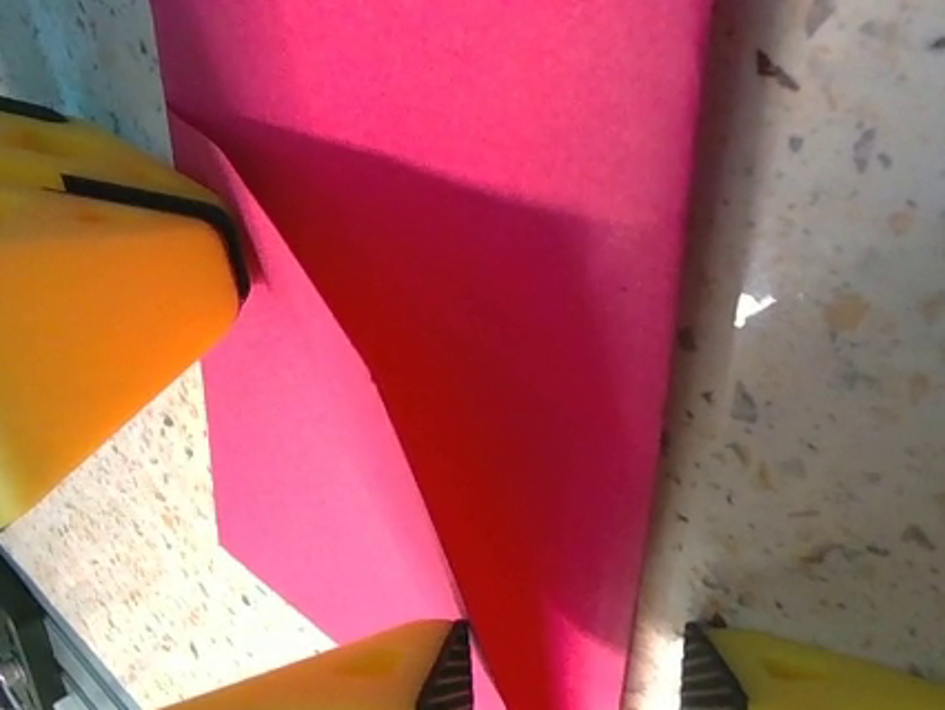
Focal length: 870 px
Operator: Robot, how far forward along the gripper's pointing direction is the paper at x=498, y=132 from your fingertips (centimeters)?
Robot: 1.6 centimeters
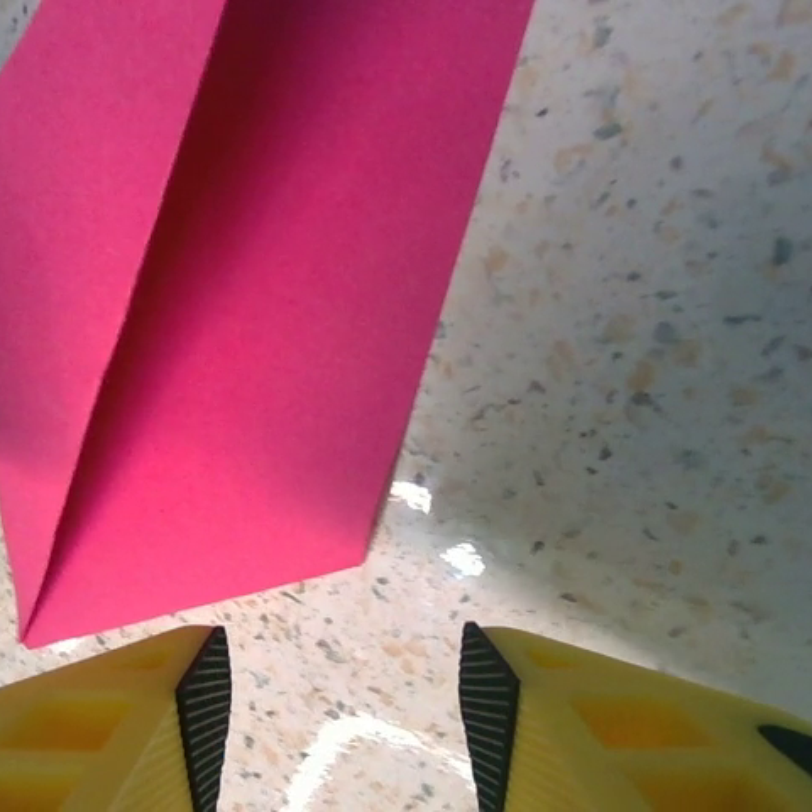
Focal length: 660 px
Operator: Robot, how far forward along the gripper's pointing direction is the paper at x=249, y=305 from your fingertips (centimeters)?
Robot: 4.8 centimeters
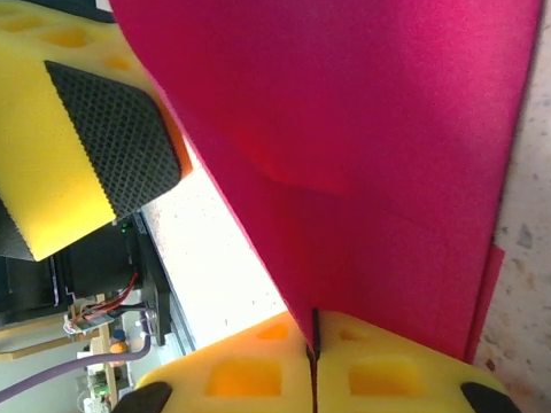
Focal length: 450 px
Operator: Robot, how far forward along the gripper's pointing direction is the paper at x=341, y=60 from your fingertips (centimeters)?
Robot: 1.8 centimeters
